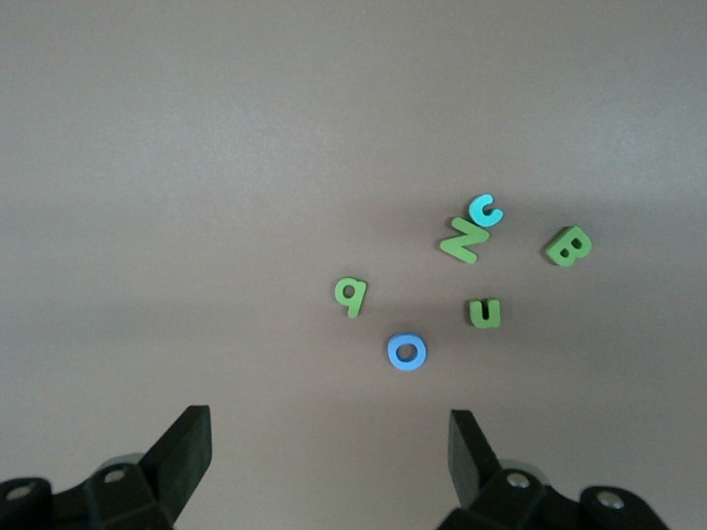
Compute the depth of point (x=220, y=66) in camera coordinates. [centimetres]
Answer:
Roughly 33.3 cm from the viewpoint.
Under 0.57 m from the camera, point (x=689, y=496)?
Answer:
yes
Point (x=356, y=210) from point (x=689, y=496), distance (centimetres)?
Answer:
Just about 40.4 cm.
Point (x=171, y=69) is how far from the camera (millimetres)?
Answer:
Approximately 334 mm.
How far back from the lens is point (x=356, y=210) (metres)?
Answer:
Maybe 0.352 m.
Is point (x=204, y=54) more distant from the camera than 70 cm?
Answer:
no
